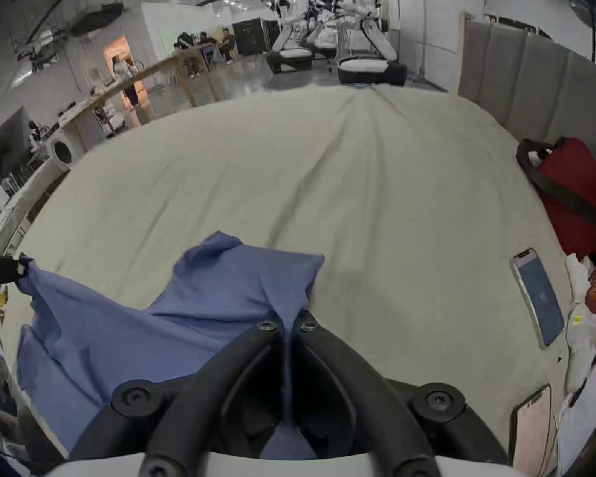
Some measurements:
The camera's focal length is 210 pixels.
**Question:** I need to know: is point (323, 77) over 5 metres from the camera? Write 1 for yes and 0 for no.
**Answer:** 0

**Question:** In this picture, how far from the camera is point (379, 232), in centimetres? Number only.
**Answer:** 26.1

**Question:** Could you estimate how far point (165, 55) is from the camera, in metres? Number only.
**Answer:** 3.946

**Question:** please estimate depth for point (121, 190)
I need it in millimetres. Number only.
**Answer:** 417

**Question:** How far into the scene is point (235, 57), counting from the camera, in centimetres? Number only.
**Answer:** 484.1

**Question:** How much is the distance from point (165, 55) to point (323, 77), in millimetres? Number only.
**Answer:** 5691

